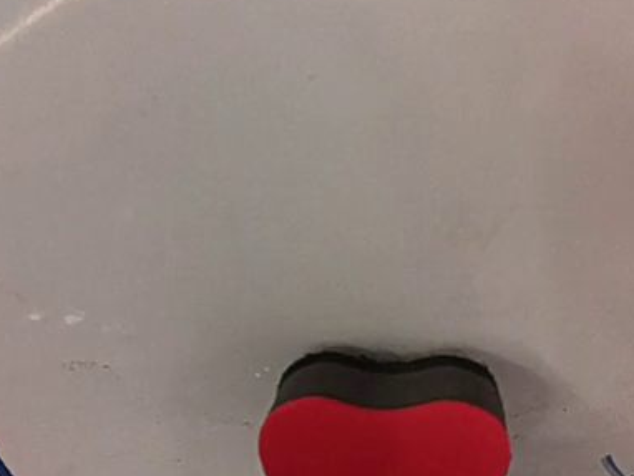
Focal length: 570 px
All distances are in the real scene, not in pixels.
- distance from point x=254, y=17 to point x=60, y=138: 0.04 m.
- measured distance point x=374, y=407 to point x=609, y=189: 0.05 m.
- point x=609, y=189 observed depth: 0.08 m.
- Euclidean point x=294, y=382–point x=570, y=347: 0.05 m.
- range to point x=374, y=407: 0.08 m.
